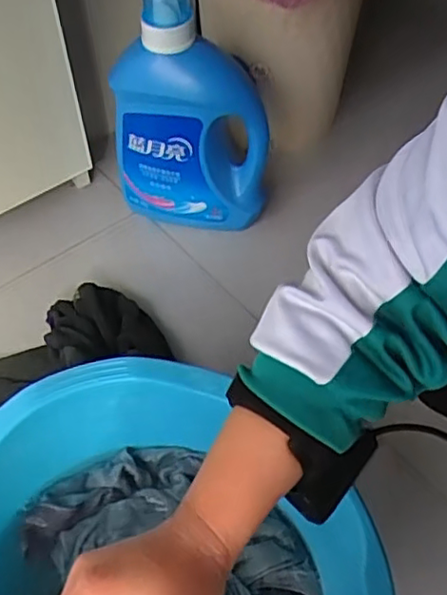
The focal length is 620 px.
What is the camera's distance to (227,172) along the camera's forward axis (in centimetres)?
81.0

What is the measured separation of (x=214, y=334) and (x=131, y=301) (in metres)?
0.113

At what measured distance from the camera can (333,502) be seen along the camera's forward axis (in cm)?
42.1

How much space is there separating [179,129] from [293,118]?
0.216 metres

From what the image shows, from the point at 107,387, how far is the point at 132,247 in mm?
348

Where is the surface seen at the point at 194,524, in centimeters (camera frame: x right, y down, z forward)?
(-1.7, 13.3, 35.9)

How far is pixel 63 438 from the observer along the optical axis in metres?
0.558

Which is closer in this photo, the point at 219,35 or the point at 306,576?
the point at 306,576

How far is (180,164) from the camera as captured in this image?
2.576 feet

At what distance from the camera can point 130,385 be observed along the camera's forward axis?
1.779 ft

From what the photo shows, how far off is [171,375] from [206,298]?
28.8 centimetres

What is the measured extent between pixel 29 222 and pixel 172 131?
0.794ft

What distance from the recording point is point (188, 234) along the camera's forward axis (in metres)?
0.864

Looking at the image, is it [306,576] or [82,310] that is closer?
[306,576]

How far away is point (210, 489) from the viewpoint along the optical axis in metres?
0.370

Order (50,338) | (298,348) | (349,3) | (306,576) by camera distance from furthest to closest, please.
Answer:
(349,3)
(50,338)
(306,576)
(298,348)

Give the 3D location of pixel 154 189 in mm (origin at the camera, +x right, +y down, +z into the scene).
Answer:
(-92, -142, 825)

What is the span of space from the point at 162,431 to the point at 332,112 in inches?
23.11

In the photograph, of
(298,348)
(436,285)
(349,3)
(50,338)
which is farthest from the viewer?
(349,3)

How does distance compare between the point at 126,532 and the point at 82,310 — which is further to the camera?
the point at 82,310

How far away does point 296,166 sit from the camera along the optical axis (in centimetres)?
89.0

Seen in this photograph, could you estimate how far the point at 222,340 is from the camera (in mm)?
786

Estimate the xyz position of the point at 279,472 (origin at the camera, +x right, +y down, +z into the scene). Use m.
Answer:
(0.033, 0.105, 0.370)
